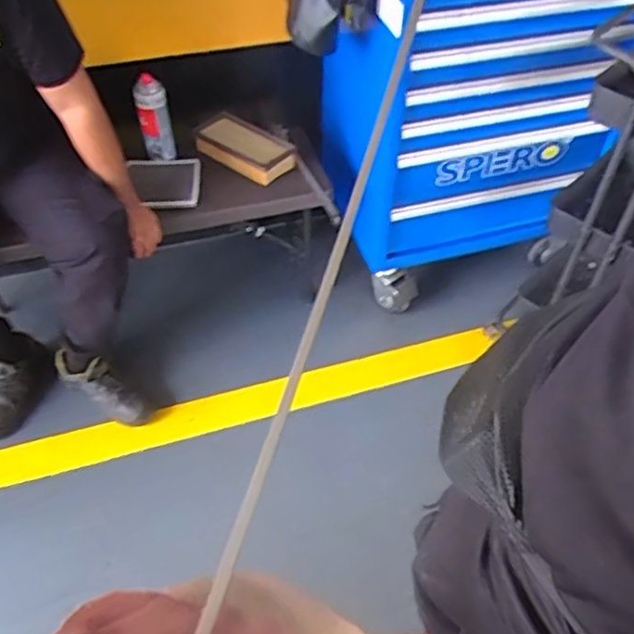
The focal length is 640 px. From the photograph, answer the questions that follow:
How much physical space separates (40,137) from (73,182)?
0.125 m

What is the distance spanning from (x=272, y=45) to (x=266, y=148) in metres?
0.304

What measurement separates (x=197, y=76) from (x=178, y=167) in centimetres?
23.3

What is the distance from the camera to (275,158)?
5.148 feet

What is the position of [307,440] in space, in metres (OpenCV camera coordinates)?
(-0.024, 0.318, 1.624)

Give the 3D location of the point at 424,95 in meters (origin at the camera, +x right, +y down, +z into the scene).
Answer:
(0.228, -0.467, 1.383)

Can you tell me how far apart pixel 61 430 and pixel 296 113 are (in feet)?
3.384

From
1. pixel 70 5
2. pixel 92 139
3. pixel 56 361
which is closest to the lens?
pixel 70 5

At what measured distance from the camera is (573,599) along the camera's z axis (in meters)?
0.345

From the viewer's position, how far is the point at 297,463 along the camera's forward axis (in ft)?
5.297

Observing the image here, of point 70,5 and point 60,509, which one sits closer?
point 70,5

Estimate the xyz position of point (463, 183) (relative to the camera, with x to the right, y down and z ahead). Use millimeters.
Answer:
(367, -332, 1610)

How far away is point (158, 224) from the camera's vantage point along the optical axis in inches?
55.86

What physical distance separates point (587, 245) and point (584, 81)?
38.5 cm

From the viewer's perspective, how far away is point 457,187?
161.9 cm

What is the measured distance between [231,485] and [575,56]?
1283mm

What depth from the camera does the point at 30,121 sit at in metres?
1.310

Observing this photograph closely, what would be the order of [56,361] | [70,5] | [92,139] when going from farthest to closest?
[56,361], [92,139], [70,5]

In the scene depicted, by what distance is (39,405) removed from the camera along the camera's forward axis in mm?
1567

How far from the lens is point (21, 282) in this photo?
1.796 meters

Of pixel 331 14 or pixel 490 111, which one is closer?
pixel 331 14

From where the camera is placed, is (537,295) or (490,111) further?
(537,295)

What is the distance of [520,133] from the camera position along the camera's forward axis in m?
1.550
